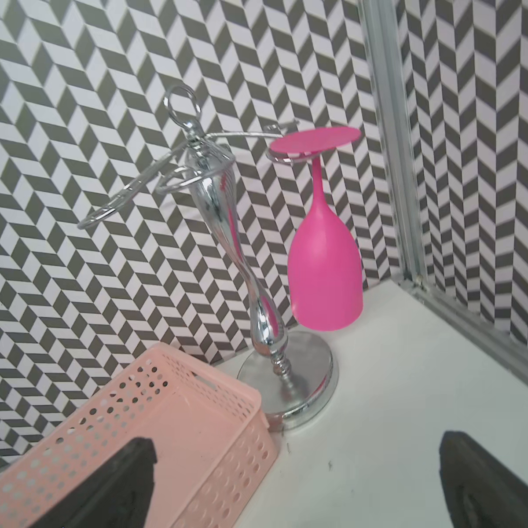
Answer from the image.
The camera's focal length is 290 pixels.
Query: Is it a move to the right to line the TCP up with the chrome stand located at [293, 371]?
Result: Yes.
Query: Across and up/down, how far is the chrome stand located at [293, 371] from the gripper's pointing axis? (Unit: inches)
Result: 0.7 in to the right, 7.6 in down.
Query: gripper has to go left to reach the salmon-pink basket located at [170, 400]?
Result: Yes.
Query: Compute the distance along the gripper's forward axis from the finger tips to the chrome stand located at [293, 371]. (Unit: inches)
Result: Roughly 9.4 in.
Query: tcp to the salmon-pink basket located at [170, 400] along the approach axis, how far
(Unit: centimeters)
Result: Roughly 26.7 cm.
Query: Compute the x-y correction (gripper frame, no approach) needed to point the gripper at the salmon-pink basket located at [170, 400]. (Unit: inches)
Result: 6.8 in to the left, 11.0 in down.
